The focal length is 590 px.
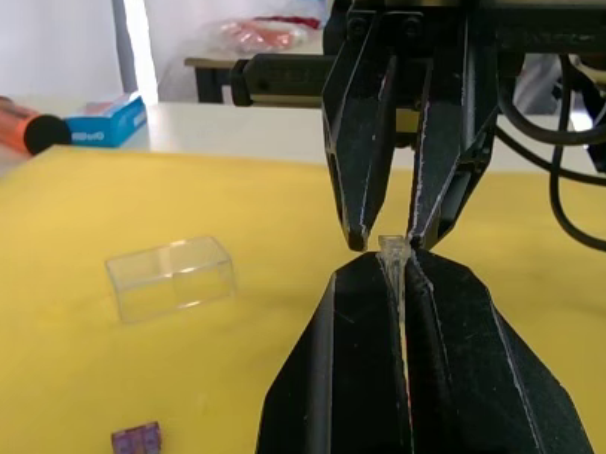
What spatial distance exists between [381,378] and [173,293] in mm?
284

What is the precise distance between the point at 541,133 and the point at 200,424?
0.647 ft

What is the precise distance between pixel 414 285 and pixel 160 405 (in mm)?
206

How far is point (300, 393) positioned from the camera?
6.7 cm

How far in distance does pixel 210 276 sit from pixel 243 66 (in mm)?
191

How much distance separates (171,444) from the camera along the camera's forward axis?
23.9 cm

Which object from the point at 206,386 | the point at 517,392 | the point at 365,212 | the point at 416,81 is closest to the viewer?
the point at 517,392

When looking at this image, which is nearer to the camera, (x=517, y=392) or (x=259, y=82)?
(x=517, y=392)

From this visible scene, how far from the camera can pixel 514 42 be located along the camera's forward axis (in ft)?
0.50

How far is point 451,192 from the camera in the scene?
12.2 centimetres

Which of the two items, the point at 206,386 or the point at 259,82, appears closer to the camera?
the point at 259,82

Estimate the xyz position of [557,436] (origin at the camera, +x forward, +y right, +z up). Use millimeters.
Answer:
(61, 27, -22)

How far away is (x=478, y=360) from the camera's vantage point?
65 mm

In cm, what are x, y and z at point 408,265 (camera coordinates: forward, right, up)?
(8.8, 1.6, -0.6)

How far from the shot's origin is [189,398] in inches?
10.37

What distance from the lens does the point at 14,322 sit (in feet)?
1.05

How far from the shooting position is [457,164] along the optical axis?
0.401 ft

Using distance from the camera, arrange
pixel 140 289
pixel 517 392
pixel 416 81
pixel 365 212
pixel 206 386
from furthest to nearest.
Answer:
pixel 140 289
pixel 206 386
pixel 416 81
pixel 365 212
pixel 517 392

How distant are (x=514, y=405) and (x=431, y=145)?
73mm

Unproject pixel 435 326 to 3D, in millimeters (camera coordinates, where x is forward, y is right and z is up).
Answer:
(71, 16, -12)

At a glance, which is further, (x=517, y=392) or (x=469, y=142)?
(x=469, y=142)

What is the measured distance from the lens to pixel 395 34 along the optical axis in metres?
0.15
